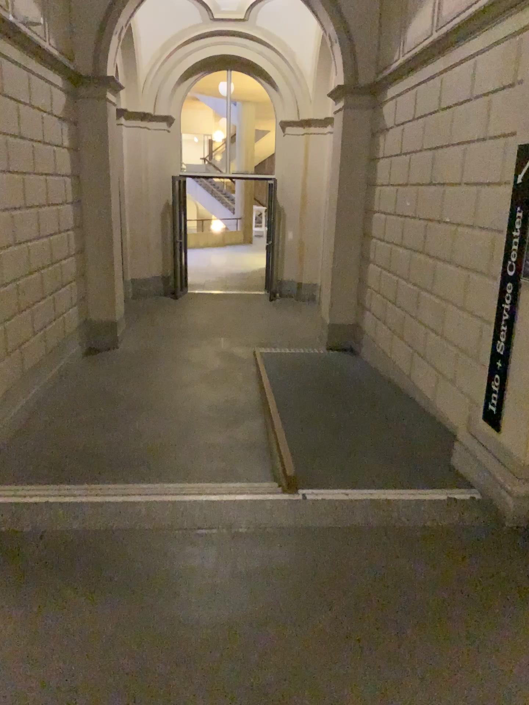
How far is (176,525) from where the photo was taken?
9.15 feet

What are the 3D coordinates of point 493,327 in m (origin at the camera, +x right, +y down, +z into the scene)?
(1.30, -0.10, 3.32)

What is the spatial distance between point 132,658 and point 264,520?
3.25ft

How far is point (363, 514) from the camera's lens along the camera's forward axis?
9.64 feet

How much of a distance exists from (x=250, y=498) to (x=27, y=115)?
3.71m

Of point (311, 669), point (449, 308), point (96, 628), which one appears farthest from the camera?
point (449, 308)

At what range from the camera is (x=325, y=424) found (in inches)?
169

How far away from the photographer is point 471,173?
3.94 metres

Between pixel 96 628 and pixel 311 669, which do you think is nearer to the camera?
pixel 311 669

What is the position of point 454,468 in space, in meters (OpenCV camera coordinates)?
(1.14, 0.73, 3.49)

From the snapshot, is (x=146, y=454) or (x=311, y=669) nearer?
(x=311, y=669)

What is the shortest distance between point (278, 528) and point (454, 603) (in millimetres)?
847

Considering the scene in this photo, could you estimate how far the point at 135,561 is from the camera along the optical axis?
8.28 feet

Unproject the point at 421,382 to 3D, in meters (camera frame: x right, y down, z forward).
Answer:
(1.29, 0.31, 4.78)

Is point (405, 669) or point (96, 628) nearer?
point (405, 669)

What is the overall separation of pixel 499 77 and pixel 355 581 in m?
3.04

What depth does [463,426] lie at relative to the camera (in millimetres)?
3760

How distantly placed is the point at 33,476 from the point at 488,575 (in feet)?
9.72

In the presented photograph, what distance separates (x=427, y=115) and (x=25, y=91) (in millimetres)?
3289

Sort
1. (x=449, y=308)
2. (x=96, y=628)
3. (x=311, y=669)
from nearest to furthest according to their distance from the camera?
(x=311, y=669)
(x=96, y=628)
(x=449, y=308)

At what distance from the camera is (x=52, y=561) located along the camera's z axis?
2.51 metres

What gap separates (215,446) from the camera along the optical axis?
4.59 m

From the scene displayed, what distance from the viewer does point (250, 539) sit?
8.91ft
